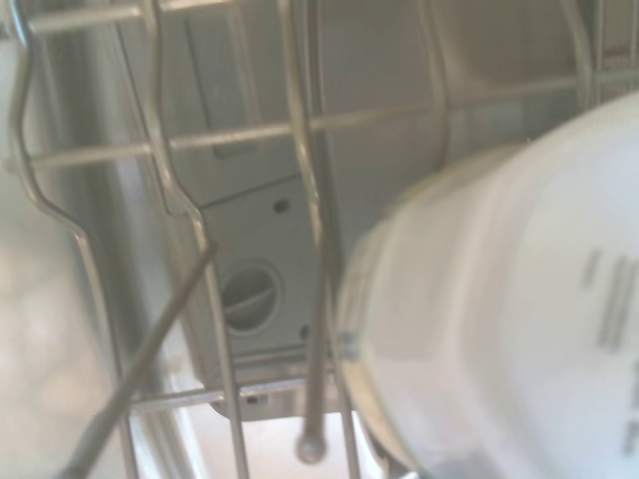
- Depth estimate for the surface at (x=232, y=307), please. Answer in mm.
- 284 mm
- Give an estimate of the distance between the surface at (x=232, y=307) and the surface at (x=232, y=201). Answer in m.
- 0.052 m
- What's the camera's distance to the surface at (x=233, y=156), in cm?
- 26.5 cm
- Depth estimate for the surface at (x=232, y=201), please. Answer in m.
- 0.271 m
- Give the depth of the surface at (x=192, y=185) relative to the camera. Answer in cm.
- 26.3 cm
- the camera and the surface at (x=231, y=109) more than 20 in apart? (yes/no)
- no
